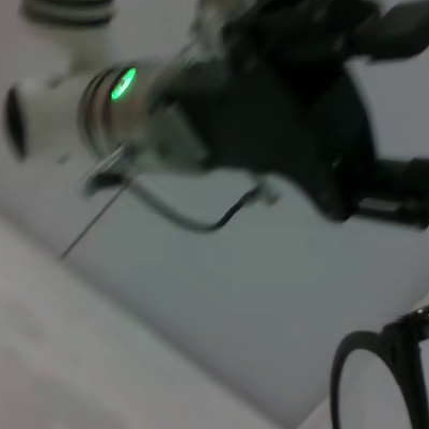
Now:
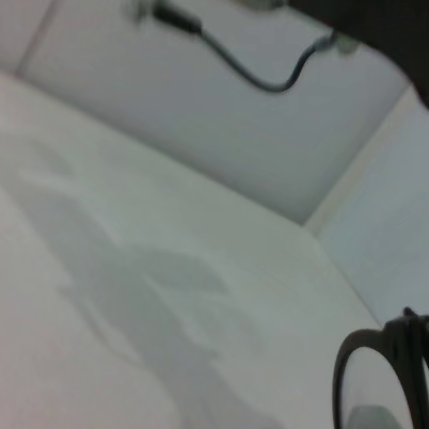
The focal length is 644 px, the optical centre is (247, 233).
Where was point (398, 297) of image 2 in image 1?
out of view
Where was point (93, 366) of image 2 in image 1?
out of view
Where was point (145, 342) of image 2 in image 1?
out of view
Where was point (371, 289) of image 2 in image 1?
out of view
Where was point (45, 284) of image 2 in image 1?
out of view
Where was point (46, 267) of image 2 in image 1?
out of view
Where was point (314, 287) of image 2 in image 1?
out of view
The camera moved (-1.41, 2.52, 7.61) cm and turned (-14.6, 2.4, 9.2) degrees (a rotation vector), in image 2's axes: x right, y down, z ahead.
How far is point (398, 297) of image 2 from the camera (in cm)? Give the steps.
Match in image 1: out of view, so can't triangulate
Depth ≈ 61.8 cm
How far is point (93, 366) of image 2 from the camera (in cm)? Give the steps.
Match in image 1: out of view, so can't triangulate
Depth ≈ 32.5 cm
